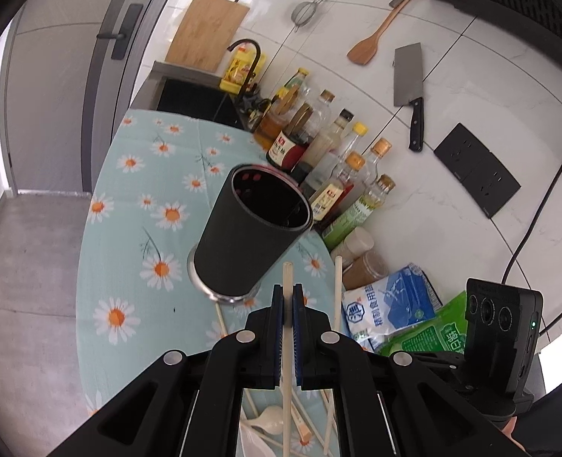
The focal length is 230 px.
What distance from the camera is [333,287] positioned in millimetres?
449

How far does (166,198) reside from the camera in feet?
1.260

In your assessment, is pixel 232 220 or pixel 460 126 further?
pixel 460 126

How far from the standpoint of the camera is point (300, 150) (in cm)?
60.1

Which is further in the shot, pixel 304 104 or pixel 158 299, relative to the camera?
pixel 304 104

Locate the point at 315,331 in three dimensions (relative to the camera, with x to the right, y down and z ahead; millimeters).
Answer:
(14, 41, 86)

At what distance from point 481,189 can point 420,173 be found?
0.137 meters

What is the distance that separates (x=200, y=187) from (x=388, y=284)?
0.410m

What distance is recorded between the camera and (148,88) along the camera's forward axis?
0.633m

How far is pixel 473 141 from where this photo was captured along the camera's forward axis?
298mm

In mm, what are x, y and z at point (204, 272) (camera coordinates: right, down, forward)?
(-104, 59, 300)

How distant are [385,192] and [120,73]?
1.197m

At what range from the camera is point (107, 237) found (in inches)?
10.88

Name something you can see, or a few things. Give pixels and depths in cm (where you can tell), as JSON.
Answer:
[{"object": "sink", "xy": [198, 94], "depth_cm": 89.0}, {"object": "pale chopstick", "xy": [287, 279]}, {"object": "black utensil holder", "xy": [250, 230], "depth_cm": 22.6}, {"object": "salt bag", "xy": [394, 305], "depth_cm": 37.7}, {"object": "green bag", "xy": [428, 336], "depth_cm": 32.1}]

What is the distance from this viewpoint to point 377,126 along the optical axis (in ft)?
1.602

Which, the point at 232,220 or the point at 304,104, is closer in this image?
the point at 232,220

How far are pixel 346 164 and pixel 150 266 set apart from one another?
38.8 centimetres

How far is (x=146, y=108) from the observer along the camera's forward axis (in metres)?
0.539
